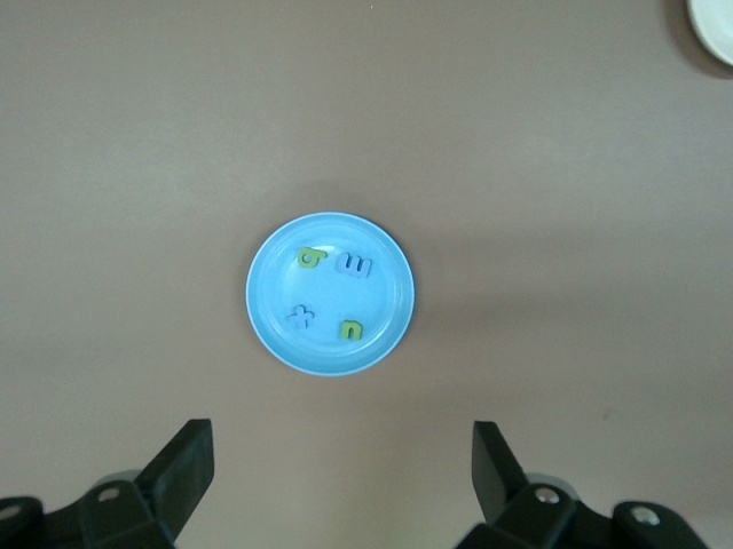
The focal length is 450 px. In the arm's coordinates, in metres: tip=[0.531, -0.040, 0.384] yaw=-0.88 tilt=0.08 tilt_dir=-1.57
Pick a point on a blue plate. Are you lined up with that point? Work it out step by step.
Blue plate: pixel (329, 292)
Going straight down, the gripper lands at: (343, 287)
Error right in the image ≈ -0.017 m
Error up in the image ≈ -0.005 m
Image right, in the arm's axes = (cos(yaw), sin(yaw)) = (cos(-0.88), sin(-0.88)) = (0.637, -0.771)
Image up, in the arm's axes = (-sin(yaw), cos(yaw)) = (0.771, 0.637)
Move = error right · image right + error up · image up = -0.017 · (0.637, -0.771) + (-0.005) · (0.771, 0.637) = (-0.015, 0.010) m
New position = tip + move = (0.531, -0.040) + (-0.015, 0.010) = (0.516, -0.030) m
Distance to move = √((-0.015)² + 0.010²) = 0.018 m
Lined up (within 0.02 m)? 0.018 < 0.02, so yes
